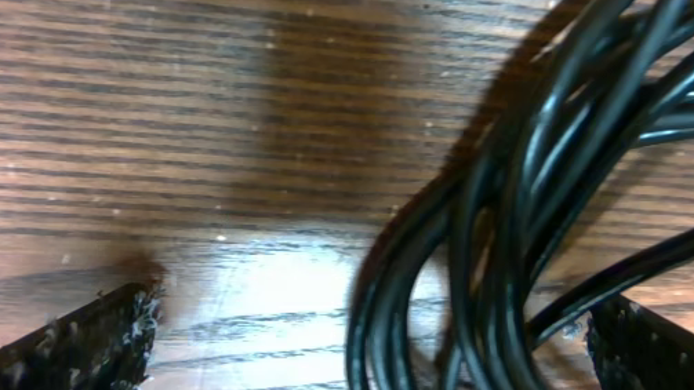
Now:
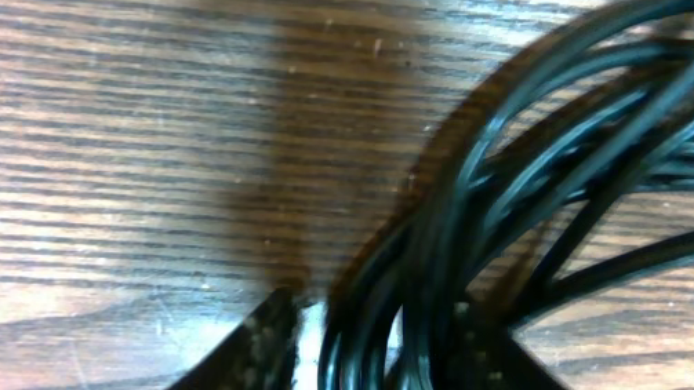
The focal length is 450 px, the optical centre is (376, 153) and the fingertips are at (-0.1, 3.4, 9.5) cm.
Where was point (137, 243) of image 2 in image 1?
[152, 193]
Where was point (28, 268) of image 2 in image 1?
[43, 219]
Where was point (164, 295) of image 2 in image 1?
[180, 247]
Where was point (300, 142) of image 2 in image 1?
[317, 89]
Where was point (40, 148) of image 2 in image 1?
[55, 94]
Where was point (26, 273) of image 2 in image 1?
[41, 225]
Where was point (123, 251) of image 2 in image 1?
[138, 202]
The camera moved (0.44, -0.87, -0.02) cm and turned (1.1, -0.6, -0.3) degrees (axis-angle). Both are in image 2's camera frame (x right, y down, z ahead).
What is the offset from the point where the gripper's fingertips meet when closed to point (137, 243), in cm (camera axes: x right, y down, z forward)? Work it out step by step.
Match in image 1: (152, 193)
Lens distortion: small
Corrected for the turn = (152, 193) rotated by (-1.1, 0.6, 0.3) degrees = (157, 200)
Disparity in y = 200 − 243 = -43 px
Pixels from centre = 200 − 153 = 47 px
Depth = (focal length × move down − pixels from centre × move ahead) ÷ disparity = (450 × (-0.87) − 47 × (-0.02)) ÷ (-43) = (-391.5 − (-0.94)) ÷ (-43) = -390.56 ÷ (-43) = 9.1 cm
Right of the camera = (x − centre x) × depth ÷ focal length = (137 − 376) × 9.1 ÷ 450 = -4.8 cm
Down from the camera = (y − centre y) × depth ÷ focal length = (243 − 153) × 9.1 ÷ 450 = 1.8 cm
From the fingertips = (right, down, depth) − fingertips = (-4.8, 1.8, 9.1) − (-0.1, 3.4, 9.5) = (-4.7, -1.6, -0.4) cm
Would closing now pinch that exact spot? maybe
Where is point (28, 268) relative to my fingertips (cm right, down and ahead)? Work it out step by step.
Match in image 1: (43, 219)
Lens distortion: small
Corrected for the turn = (43, 219) rotated by (-1.1, 0.6, 0.3) degrees = (49, 226)
Disparity in y = 226 − 268 = -42 px
Pixels from centre = 226 − 153 = 73 px
Depth = (focal length × move down − pixels from centre × move ahead) ÷ disparity = (450 × (-0.87) − 73 × (-0.02)) ÷ (-42) = (-391.5 − (-1.46)) ÷ (-42) = -390.04 ÷ (-42) = 9.3 cm
Right of the camera = (x − centre x) × depth ÷ focal length = (28 − 376) × 9.3 ÷ 450 = -7.2 cm
Down from the camera = (y − centre y) × depth ÷ focal length = (268 − 153) × 9.3 ÷ 450 = 2.4 cm
From the fingertips = (right, down, depth) − fingertips = (-7.2, 2.4, 9.3) − (-0.1, 3.4, 9.5) = (-7.1, -1.0, -0.2) cm
Would closing now pinch that exact spot? no
